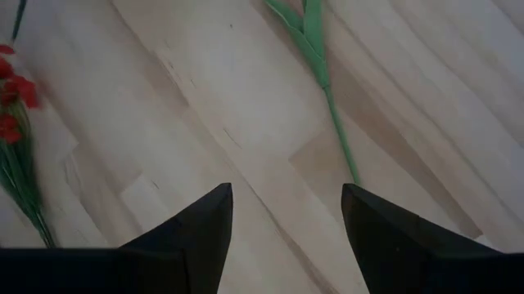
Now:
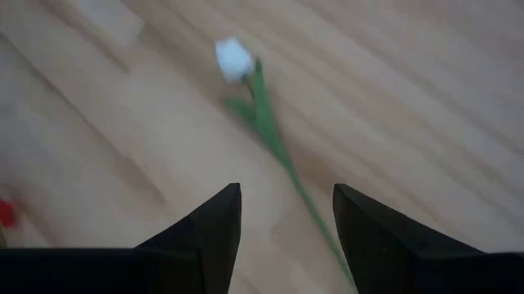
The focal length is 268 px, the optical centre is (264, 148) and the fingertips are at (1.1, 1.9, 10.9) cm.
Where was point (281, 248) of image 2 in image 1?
[300, 176]
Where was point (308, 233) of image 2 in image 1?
[331, 164]
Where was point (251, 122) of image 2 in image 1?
[296, 35]
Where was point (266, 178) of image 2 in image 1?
[299, 101]
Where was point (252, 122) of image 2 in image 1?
[297, 35]
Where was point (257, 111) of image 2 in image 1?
[305, 22]
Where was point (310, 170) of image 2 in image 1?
[350, 100]
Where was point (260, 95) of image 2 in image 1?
[312, 4]
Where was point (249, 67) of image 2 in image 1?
out of view
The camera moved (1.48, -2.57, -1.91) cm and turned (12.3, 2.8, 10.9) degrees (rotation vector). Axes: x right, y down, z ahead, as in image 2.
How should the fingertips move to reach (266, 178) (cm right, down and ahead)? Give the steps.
In image 1: (299, 101)
Lens distortion: small
Without the rotation = (299, 101) rotated by (-12.3, -2.8, -10.9) degrees = (281, 154)
Disparity in y = 154 - 178 = -24 px
Pixels from centre = 154 - 148 = 6 px
Depth = (focal length * move down - pixels from centre * move ahead) / disparity = (268 * (-2.57) - 6 * (-1.91)) / (-24) = (-688.76 - (-11.46)) / (-24) = -677.3 / (-24) = 28.2 cm
Right of the camera = (x - centre x) * depth / focal length = (266 - 264) * 28.2 / 268 = 0.2 cm
Down from the camera = (y - centre y) * depth / focal length = (178 - 148) * 28.2 / 268 = 3.2 cm
Offset = (right, down, depth) - fingertips = (0.2, 3.2, 28.2) - (1.1, 1.9, 10.9) = (-0.9, 1.3, 17.3) cm
Between the fingers? no
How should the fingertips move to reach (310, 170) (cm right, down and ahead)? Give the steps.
In image 1: (350, 100)
Lens distortion: small
Without the rotation = (350, 100) rotated by (-12.3, -2.8, -10.9) degrees = (329, 144)
Disparity in y = 144 - 170 = -26 px
Pixels from centre = 144 - 148 = -4 px
Depth = (focal length * move down - pixels from centre * move ahead) / disparity = (268 * (-2.57) - (-4) * (-1.91)) / (-26) = (-688.76 - 7.64) / (-26) = -696.4 / (-26) = 26.8 cm
Right of the camera = (x - centre x) * depth / focal length = (310 - 264) * 26.8 / 268 = 4.6 cm
Down from the camera = (y - centre y) * depth / focal length = (170 - 148) * 26.8 / 268 = 2.2 cm
Offset = (right, down, depth) - fingertips = (4.6, 2.2, 26.8) - (1.1, 1.9, 10.9) = (3.5, 0.3, 15.9) cm
Between the fingers? no
